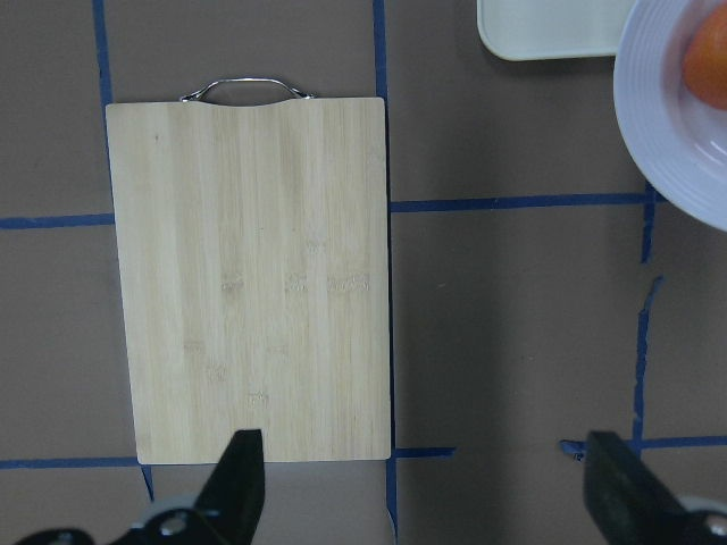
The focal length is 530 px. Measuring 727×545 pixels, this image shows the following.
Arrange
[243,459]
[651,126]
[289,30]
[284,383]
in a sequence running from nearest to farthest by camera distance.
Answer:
[243,459], [651,126], [289,30], [284,383]

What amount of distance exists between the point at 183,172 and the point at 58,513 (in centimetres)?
37.0

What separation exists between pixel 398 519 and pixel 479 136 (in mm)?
379

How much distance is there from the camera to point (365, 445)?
1.637 feet

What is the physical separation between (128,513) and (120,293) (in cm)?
22.6

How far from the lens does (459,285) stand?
488 mm

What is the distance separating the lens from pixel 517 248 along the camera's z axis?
1.581 feet

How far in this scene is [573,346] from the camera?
0.50 m

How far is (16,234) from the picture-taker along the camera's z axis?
1.579ft

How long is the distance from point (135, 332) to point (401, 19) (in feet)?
1.20

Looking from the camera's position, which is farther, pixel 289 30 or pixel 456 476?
pixel 456 476

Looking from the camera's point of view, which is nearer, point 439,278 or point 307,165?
point 307,165

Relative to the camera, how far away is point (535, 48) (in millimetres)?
453

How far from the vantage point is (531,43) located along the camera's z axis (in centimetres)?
45.2

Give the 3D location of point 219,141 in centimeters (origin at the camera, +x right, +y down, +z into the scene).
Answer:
(-12.8, -11.3, 45.4)

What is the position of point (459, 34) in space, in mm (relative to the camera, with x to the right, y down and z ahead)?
(79, -205, 454)

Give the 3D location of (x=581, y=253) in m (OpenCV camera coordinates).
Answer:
(0.195, -0.016, 0.482)

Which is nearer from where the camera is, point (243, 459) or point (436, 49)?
point (243, 459)

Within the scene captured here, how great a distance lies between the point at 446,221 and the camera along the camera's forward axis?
0.48 metres

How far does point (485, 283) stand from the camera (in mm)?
487

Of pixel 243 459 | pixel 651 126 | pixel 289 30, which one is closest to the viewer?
pixel 243 459

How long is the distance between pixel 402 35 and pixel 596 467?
16.02 inches

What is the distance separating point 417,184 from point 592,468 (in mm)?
357
